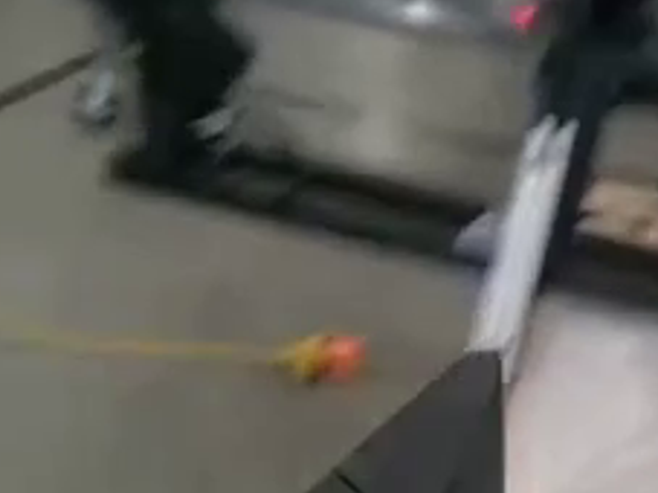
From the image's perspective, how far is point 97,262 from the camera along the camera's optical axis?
82.56 inches

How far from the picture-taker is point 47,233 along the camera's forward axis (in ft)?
7.152

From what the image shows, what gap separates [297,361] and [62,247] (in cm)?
60.1

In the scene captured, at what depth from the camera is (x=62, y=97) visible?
110.95 inches

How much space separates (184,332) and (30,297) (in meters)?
0.308

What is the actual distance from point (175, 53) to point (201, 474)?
43.27 inches

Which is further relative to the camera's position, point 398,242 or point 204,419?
point 204,419

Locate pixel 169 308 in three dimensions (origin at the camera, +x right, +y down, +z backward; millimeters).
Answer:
(-304, 124, -1972)

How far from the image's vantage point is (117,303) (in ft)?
6.486

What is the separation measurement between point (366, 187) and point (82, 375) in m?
1.261

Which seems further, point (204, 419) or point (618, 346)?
point (204, 419)

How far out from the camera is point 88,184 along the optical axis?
239.5cm

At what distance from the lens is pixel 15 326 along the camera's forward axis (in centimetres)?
188.3

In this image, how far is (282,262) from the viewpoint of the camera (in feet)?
7.142

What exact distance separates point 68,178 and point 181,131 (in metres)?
1.856

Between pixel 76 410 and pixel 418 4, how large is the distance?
5.259ft

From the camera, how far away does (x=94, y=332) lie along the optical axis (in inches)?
74.16

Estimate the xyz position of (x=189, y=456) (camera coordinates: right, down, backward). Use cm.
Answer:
(-21.7, 34.3, -161.2)

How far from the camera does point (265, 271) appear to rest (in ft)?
7.027

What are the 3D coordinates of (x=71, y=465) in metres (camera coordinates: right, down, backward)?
(-0.392, 0.343, -1.580)
